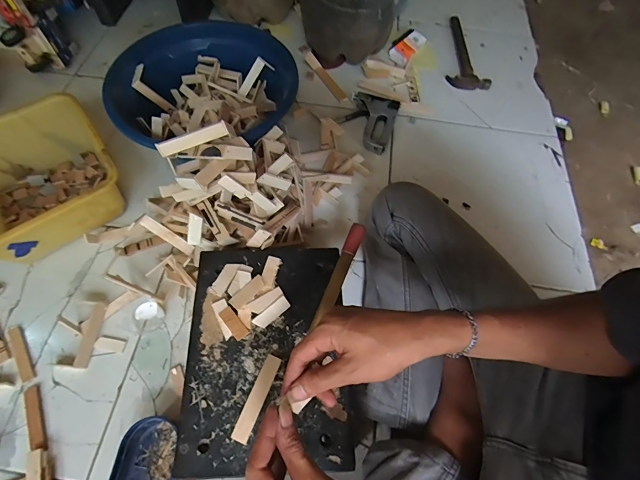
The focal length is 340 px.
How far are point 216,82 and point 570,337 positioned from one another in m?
0.759

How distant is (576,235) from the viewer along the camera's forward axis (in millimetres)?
682

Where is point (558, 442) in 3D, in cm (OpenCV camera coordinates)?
(25.8, 21.9, 36.7)

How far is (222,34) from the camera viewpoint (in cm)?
70.8

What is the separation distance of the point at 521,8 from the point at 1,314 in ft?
4.679

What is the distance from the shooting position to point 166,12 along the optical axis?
37.13 inches

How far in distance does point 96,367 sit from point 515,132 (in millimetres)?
969

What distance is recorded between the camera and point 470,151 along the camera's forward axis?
774 mm

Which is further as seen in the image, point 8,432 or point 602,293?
point 8,432

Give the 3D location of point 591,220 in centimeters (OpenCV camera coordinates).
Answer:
(67.6, -4.9, 84.4)

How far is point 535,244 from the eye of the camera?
67.1cm

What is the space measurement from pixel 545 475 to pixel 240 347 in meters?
0.364

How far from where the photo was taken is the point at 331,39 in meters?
0.804

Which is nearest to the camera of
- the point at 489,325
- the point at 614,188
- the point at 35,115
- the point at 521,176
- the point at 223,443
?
the point at 489,325

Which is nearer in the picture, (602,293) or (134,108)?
(602,293)

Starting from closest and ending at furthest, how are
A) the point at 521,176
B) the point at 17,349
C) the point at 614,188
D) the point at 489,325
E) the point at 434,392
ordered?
the point at 489,325 → the point at 434,392 → the point at 17,349 → the point at 521,176 → the point at 614,188

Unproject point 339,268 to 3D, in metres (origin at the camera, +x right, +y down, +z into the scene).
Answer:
(0.028, 0.040, 0.480)

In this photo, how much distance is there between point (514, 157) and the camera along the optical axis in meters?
0.779

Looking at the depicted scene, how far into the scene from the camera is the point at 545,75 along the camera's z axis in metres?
1.112

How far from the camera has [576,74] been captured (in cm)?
107.4

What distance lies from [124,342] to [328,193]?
44.6 centimetres

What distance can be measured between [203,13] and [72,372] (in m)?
0.908

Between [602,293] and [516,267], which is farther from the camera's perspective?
[516,267]
